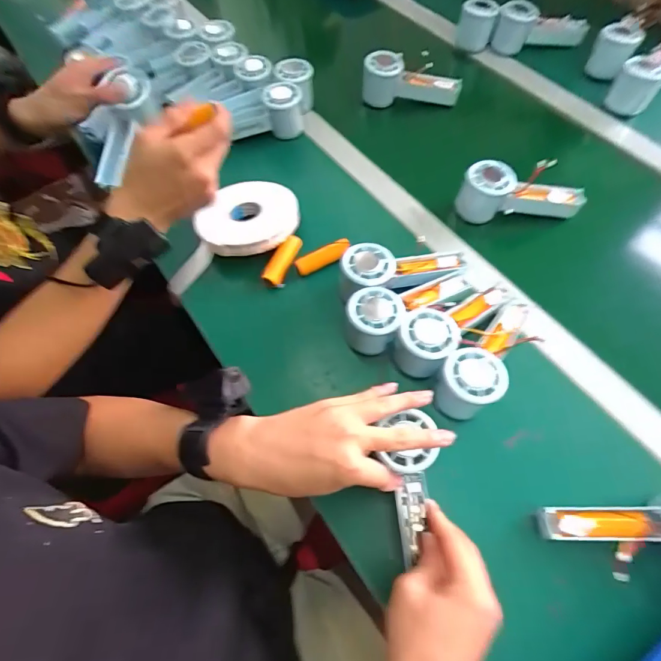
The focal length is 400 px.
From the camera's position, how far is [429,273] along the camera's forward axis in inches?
18.44

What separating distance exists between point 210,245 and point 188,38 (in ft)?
1.404

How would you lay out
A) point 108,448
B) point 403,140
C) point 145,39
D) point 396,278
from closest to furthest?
point 108,448 < point 396,278 < point 145,39 < point 403,140

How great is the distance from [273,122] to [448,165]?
2.194ft

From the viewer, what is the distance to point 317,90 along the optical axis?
1.482 metres

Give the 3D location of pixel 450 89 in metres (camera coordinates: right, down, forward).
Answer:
(0.187, -0.376, 0.622)

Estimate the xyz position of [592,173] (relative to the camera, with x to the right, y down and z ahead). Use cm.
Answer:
(64.5, -38.8, 98.3)

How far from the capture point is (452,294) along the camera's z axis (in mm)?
457

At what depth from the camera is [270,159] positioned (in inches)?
24.35

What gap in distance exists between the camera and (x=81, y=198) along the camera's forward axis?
1241 mm

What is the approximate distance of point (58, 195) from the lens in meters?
1.209

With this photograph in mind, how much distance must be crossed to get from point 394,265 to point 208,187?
21.4cm

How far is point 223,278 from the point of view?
1.727 ft

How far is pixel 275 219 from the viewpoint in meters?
0.509

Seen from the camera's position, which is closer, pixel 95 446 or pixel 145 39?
pixel 95 446

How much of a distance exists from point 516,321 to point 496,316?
0.023 m

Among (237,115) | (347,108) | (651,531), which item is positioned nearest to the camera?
(651,531)

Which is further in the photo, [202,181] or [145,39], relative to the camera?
[145,39]

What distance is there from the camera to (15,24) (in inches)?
36.79

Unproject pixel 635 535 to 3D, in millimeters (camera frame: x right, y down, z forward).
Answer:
(258, 174, 337)

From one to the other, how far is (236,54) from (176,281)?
40.6cm

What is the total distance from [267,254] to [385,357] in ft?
0.661

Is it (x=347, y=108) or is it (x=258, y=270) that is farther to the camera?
(x=347, y=108)
